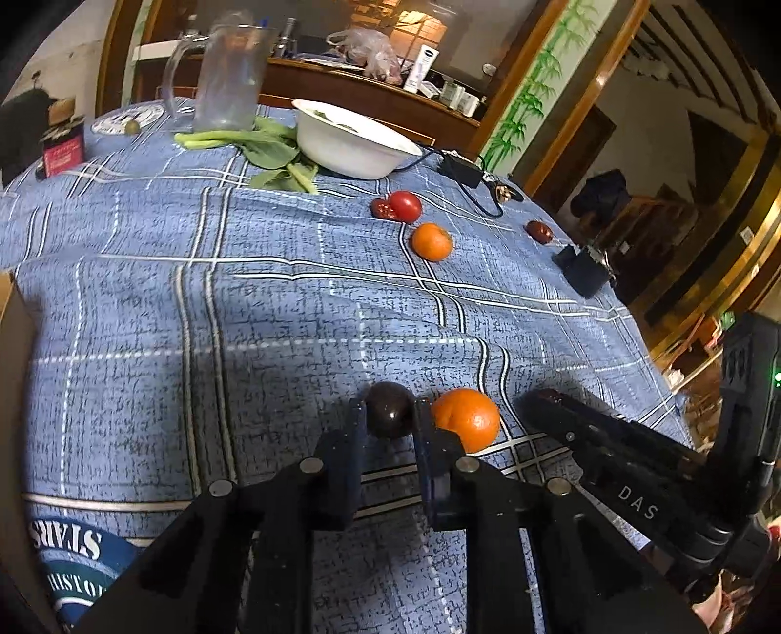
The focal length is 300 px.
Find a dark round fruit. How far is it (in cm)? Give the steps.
Pixel: (389, 408)
Edge pixels: (389, 381), (389, 439)
Size in the image = 439 - 381 = 58 px
True size ≈ 2.5 cm
Depth = focal length * true size / size in the image = 300 * 2.5 / 58 = 12.9 cm
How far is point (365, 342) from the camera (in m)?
0.150
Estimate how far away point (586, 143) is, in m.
3.099
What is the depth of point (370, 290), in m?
0.182
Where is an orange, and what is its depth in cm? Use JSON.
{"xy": [466, 418], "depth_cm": 12.0}
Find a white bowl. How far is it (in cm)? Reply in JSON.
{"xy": [353, 147], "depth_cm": 23.7}
